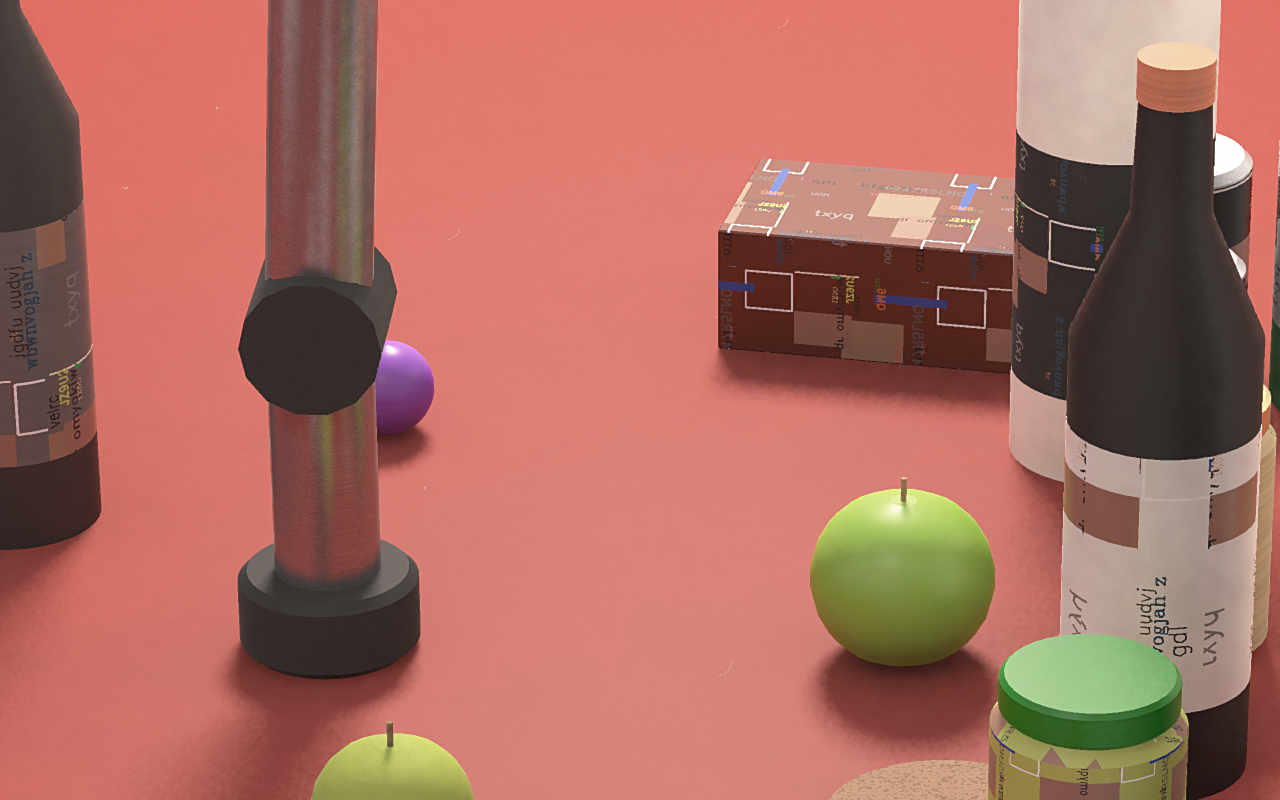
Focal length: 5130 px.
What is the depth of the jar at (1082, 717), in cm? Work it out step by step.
True size ~ 7.1 cm
Endpoints: (990, 717), (1186, 717)
Size in pixels = 1186 - 990 = 196 px
Distance = focal length * true size / size in pixels = 5130 * 7.1 / 196 = 185.8 cm
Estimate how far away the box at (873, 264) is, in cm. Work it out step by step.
True size ~ 14.0 cm
Endpoints: (718, 252), (1012, 276)
Size in pixels = sqrt((1012 - 718)**2 + (276 - 252)**2) = 295 px
Distance = focal length * true size / size in pixels = 5130 * 14.0 / 295 = 243.5 cm
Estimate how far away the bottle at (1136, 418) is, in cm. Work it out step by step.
True size ~ 7.5 cm
Endpoints: (1066, 415), (1261, 424)
Size in pixels = sqrt((1261 - 1066)**2 + (424 - 415)**2) = 195 px
Distance = focal length * true size / size in pixels = 5130 * 7.5 / 195 = 197.3 cm
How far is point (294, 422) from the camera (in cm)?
210.2
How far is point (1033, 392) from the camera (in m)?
2.30
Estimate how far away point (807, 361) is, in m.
2.43
